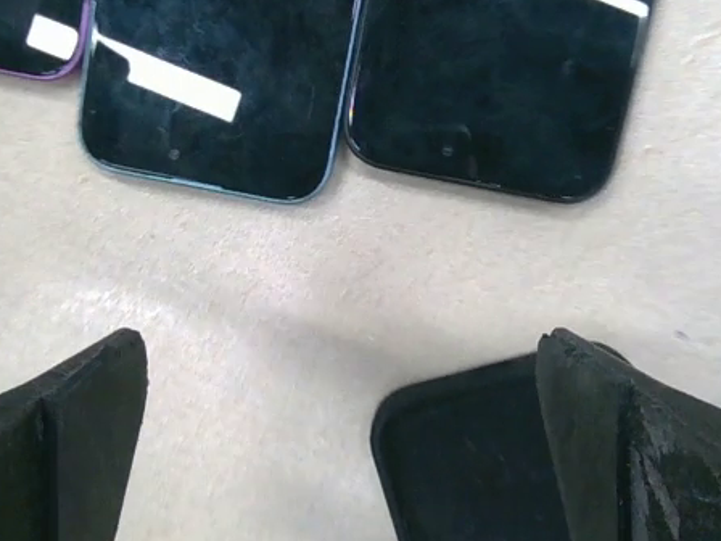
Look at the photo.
Please tell me the depth of the spot at pixel (152, 427) as seen from the camera. A rough figure will do. 8 inches
State how much farther from the camera the spot at pixel (184, 437) is than the spot at pixel (407, 108). A rough figure will do. 1 inch
Under 10 inches from the camera, the spot at pixel (443, 540)? yes
If I'm looking through this camera, how far away is the spot at pixel (224, 379)? A rough figure will do. 8 inches
Estimate depth: the spot at pixel (235, 353). A rough figure will do. 8 inches
Tell me the distance from the viewpoint to the spot at pixel (538, 269). A rough figure will do. 8 inches
